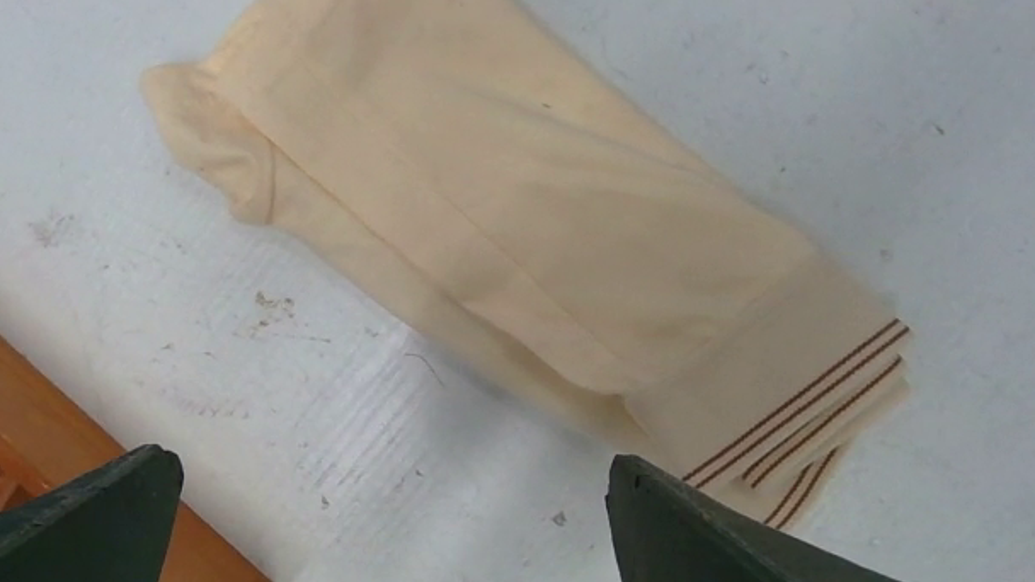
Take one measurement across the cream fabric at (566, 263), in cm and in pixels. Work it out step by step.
True size ≈ 23.6 cm
Opposite edges: (250, 7), (827, 475)
Size in pixels = √((827 - 250)² + (475 - 7)²) = 743 px
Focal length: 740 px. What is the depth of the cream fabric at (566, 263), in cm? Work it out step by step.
Depth = focal length · true size / size in pixels = 740 · 23.6 / 743 = 23.5 cm
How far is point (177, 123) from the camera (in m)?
0.25
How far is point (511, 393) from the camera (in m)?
0.26
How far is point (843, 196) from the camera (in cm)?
22.3
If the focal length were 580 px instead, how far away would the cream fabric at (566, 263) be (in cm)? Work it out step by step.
Depth = focal length · true size / size in pixels = 580 · 23.6 / 743 = 18.4 cm
